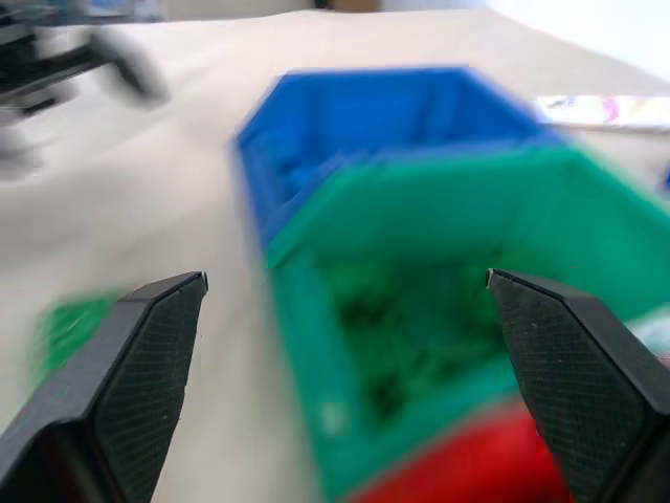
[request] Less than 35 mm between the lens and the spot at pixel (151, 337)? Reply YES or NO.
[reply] NO
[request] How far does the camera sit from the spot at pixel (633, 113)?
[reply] 16.4 in
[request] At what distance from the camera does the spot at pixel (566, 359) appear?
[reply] 2.8 in
